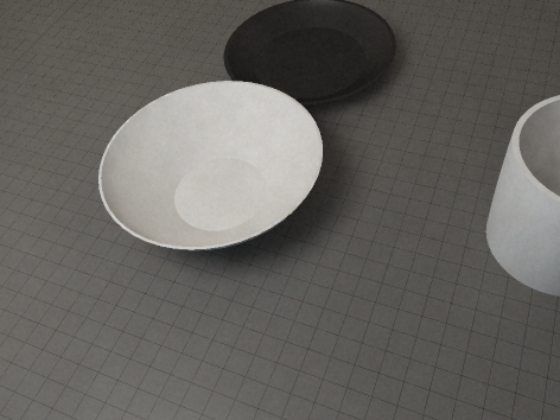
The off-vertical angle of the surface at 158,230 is 47°.
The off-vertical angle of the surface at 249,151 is 53°.
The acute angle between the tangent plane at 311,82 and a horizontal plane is 0°.
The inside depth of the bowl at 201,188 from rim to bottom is 0.043 meters.
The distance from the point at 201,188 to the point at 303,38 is 0.202 meters.
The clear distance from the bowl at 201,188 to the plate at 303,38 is 0.022 meters.
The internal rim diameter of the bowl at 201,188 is 0.161 meters.
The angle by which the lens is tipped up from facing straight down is 38°.
